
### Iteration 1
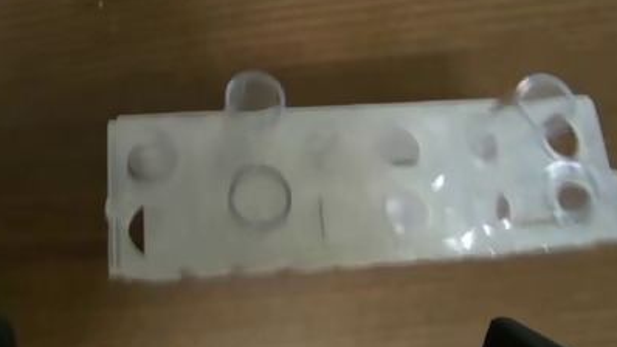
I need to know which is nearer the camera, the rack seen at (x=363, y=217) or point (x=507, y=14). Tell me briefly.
The rack seen at (x=363, y=217) is closer.
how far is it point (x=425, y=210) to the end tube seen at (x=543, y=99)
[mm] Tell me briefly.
My estimate is 65 millimeters.

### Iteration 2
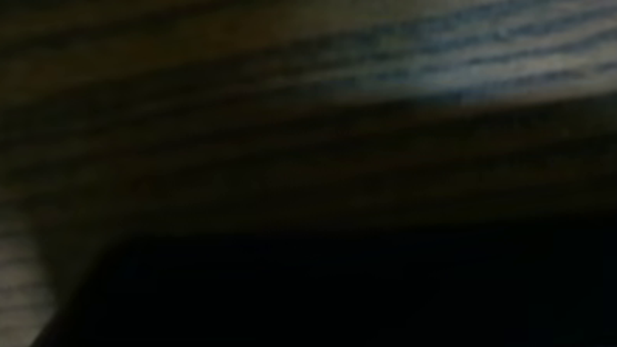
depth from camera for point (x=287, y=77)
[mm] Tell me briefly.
97 millimeters, roughly.

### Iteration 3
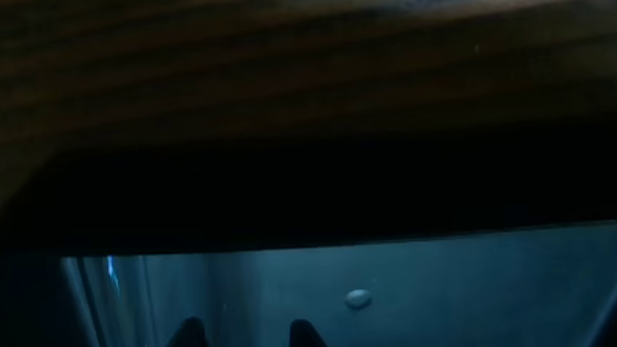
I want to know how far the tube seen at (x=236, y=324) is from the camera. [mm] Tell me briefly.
Its depth is about 149 millimeters.
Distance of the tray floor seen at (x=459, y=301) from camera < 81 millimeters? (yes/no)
No
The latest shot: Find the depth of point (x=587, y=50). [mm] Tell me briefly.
It's 119 millimeters away.
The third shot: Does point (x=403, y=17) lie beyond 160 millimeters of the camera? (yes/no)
No
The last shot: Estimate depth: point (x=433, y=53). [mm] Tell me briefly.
Roughly 113 millimeters from the viewpoint.
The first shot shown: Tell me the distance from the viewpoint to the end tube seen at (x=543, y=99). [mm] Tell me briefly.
Roughly 201 millimeters from the viewpoint.
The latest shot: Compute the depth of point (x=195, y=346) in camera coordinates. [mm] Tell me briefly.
Roughly 83 millimeters.
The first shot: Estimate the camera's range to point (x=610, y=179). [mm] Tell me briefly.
That's 199 millimeters.
